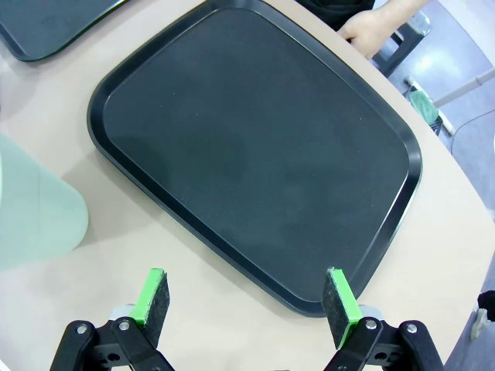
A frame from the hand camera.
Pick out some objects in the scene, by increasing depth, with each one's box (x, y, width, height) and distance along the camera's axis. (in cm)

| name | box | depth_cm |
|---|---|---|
| light green cup | [0, 134, 88, 135] | 13.1 |
| black plastic tray | [88, 0, 334, 316] | 27.7 |
| gray stool | [373, 12, 58, 65] | 109.1 |
| green cloth | [408, 90, 31, 36] | 134.9 |

